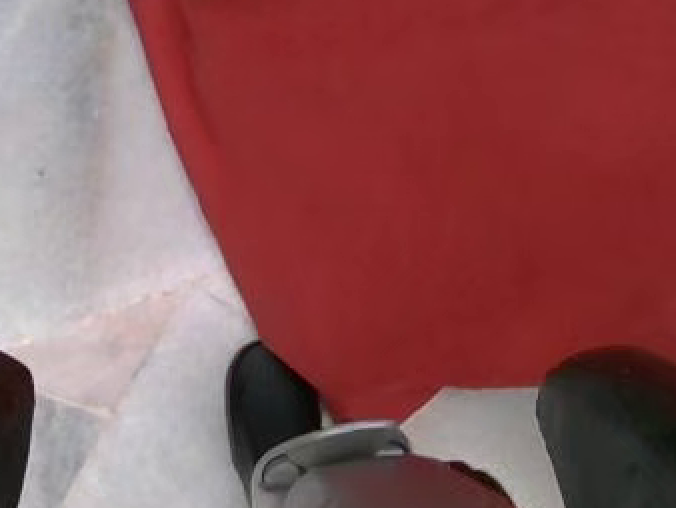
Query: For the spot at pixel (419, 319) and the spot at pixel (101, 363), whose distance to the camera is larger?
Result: spot at pixel (101, 363)
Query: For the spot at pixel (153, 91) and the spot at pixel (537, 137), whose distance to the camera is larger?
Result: spot at pixel (153, 91)
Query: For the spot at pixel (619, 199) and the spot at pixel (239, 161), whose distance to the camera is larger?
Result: spot at pixel (239, 161)
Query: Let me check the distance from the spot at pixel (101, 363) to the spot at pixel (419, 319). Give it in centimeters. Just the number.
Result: 26
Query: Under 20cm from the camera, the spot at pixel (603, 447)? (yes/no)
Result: Yes
